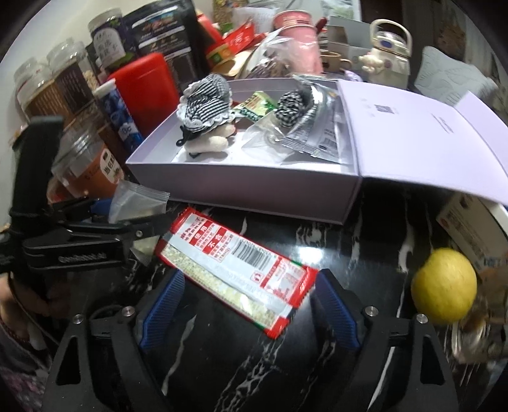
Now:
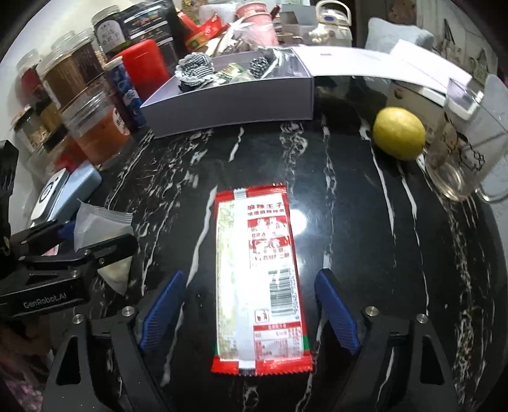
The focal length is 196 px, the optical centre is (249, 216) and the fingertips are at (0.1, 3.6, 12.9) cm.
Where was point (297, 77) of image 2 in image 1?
[339, 165]
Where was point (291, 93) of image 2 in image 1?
[326, 191]
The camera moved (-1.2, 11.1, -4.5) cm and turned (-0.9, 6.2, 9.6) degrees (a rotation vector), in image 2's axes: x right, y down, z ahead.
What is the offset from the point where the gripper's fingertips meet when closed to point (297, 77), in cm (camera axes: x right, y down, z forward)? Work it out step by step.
Match in image 1: (339, 165)
Lens distortion: too large to triangulate
Depth ≈ 16.9 cm
Right of the camera ≈ 5.1 cm
Down from the camera ≈ -15.2 cm
From the fingertips = (right, down, depth) - fingertips = (5.1, -15.2, 16.9) - (0.1, 3.6, 12.9) = (5.0, -18.8, 4.0) cm
If I closed now, would that point be between the fingertips? no
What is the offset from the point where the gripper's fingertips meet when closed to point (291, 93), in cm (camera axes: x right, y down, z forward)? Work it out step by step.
Match in image 1: (326, 191)
Lens distortion: too large to triangulate
Depth ≈ 18.6 cm
Right of the camera ≈ 4.7 cm
Down from the camera ≈ -13.9 cm
From the fingertips = (right, down, depth) - fingertips = (4.7, -13.9, 18.6) - (0.1, 3.6, 12.9) = (4.6, -17.5, 5.7) cm
If I closed now, would that point be between the fingertips? no
